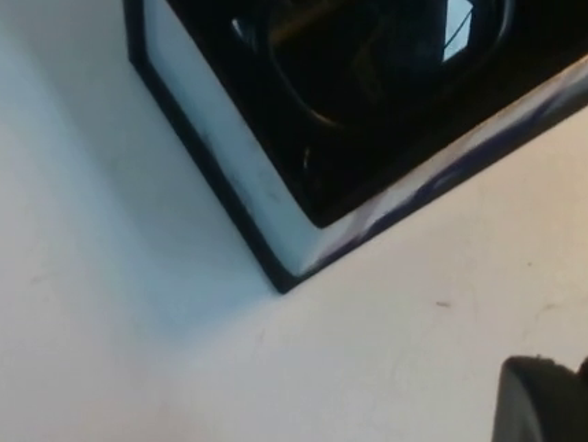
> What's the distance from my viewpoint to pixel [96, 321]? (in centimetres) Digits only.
18.6
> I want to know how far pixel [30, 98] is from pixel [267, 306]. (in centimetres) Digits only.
7.8
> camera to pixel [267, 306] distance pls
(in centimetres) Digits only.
19.0
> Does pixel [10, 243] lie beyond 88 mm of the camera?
yes
